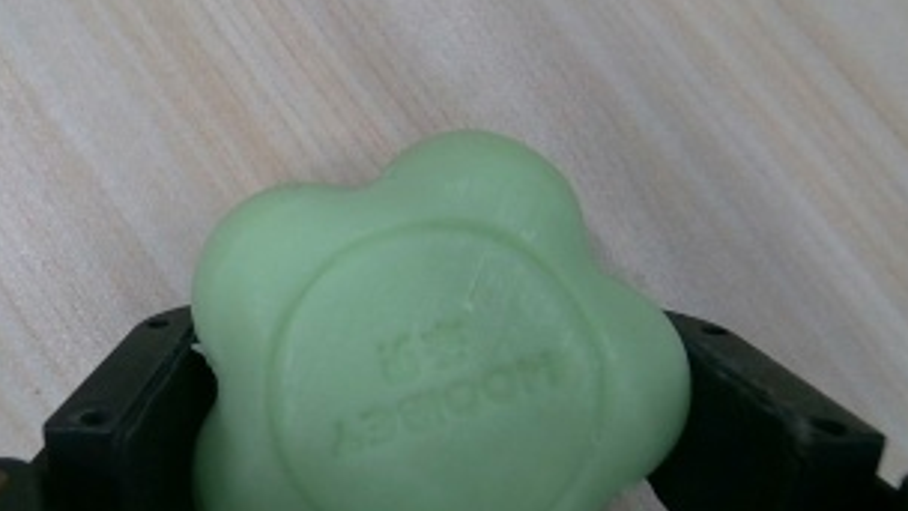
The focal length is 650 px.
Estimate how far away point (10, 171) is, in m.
0.110
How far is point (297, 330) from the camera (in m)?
0.066
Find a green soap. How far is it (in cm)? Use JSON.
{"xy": [452, 372], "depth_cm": 6.5}
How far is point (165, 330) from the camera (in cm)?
8.3
